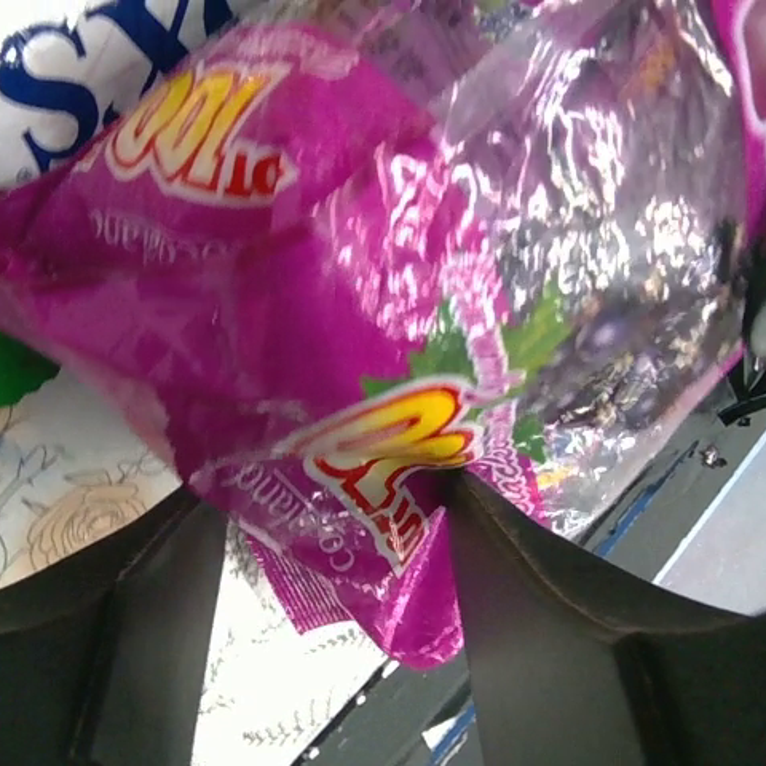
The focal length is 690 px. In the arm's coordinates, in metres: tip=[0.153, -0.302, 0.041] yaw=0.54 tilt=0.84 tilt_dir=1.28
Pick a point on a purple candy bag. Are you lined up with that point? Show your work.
Purple candy bag: at (377, 262)
Going straight down, the gripper lands at: (339, 476)
Gap right in the picture ≈ -0.025 m, ignoring height (the point only appears right of the landing spot because of the viewpoint)
Gap up in the picture ≈ 0.053 m
Picture right, in the arm's axes = (cos(yaw), sin(yaw)) = (cos(0.54), sin(0.54)) = (0.858, 0.514)
Picture up, in the arm's axes = (-sin(yaw), cos(yaw)) = (-0.514, 0.858)
Move = gap right × picture right + gap up × picture up = -0.025 × (0.858, 0.514) + 0.053 × (-0.514, 0.858) = (-0.049, 0.033) m
Target = tip + move = (0.153, -0.302) + (-0.049, 0.033) = (0.104, -0.269) m
Length of the move = √((-0.049)² + 0.033²) = 0.059 m
Lined up (within 0.02 m)? 0.059 ≥ 0.02, so no
